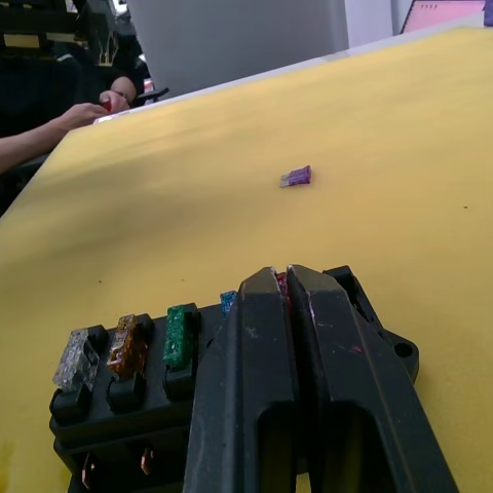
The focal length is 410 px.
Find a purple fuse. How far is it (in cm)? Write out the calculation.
Location: (298, 177)
Endpoints: (280, 178), (310, 174)
Apparent size = √((310 - 280)² + (178 - 174)²) = 30 px
Real size ≈ 1.8 cm
Distance from the camera = focal length · real size / apparent size = 410 · 1.8 / 30 = 24.6 cm
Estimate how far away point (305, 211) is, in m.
0.201
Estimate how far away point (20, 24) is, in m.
0.233
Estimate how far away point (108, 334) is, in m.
0.137
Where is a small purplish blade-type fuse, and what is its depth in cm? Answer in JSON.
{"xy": [78, 364], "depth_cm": 11.7}
